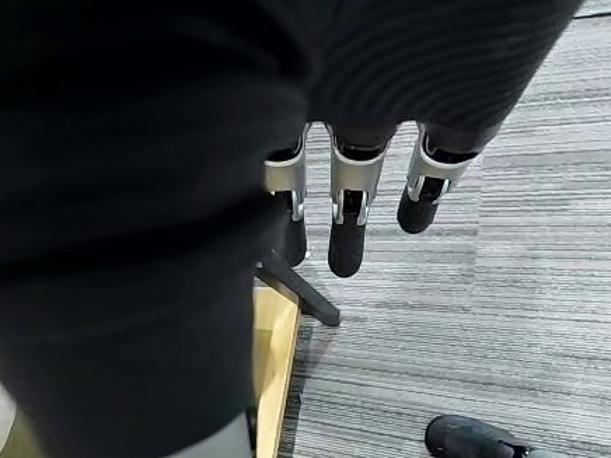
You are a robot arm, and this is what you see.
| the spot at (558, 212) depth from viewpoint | 55.3 centimeters |
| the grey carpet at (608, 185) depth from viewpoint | 54.4 centimeters |
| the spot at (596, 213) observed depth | 53.6 centimeters |
